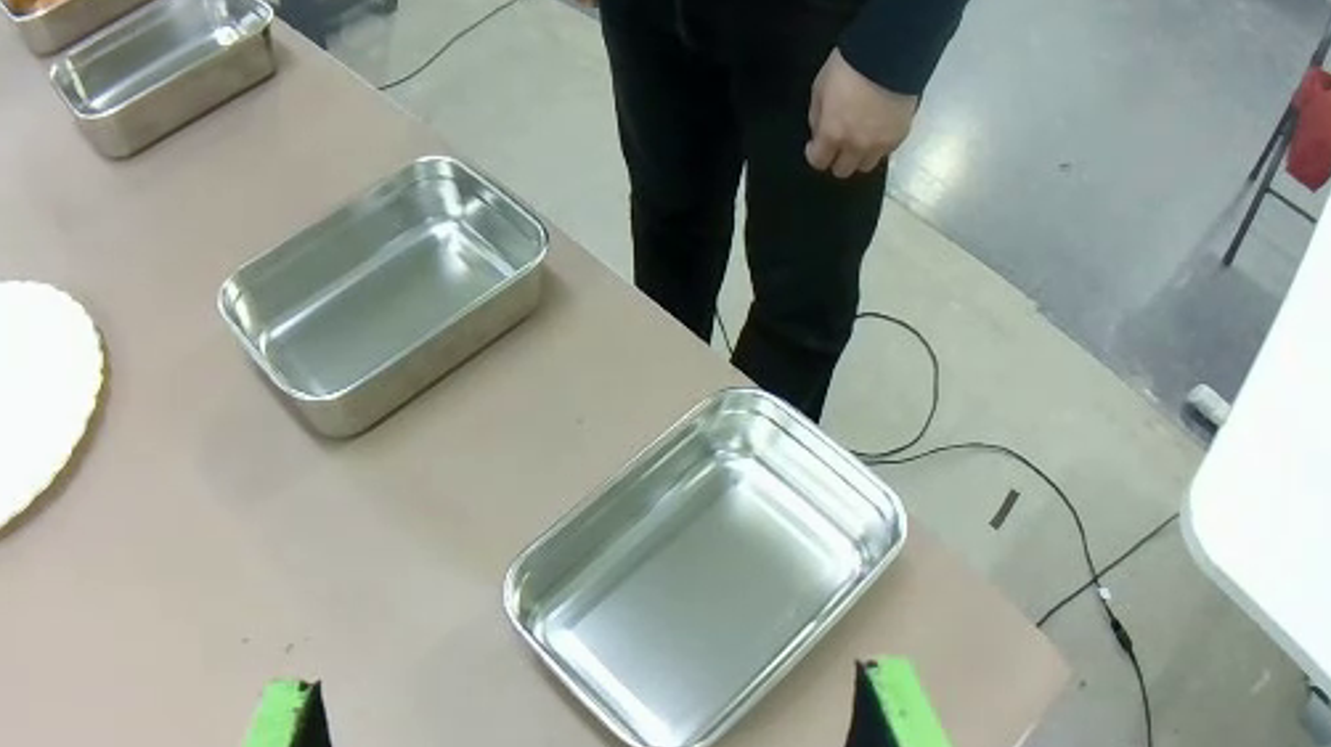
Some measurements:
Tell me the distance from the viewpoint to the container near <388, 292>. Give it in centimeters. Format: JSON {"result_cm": 61.5}
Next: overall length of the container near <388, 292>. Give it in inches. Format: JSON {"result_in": 7.5}
